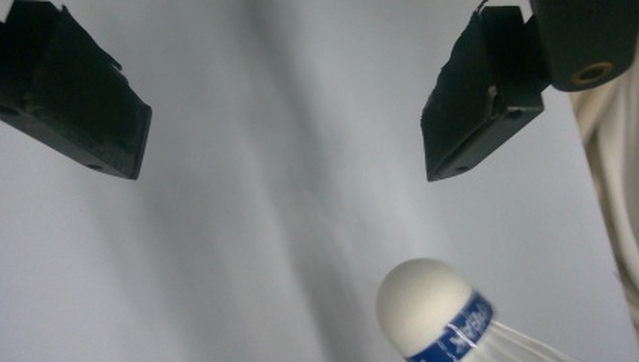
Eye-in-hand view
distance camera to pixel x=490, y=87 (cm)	6.5
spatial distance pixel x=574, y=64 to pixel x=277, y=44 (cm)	13.6
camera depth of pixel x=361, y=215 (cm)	17.7
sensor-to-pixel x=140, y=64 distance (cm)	16.5
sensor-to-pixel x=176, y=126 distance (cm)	16.8
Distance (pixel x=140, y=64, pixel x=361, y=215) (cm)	13.7
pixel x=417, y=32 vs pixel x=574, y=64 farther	pixel x=417, y=32
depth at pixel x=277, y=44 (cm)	16.7
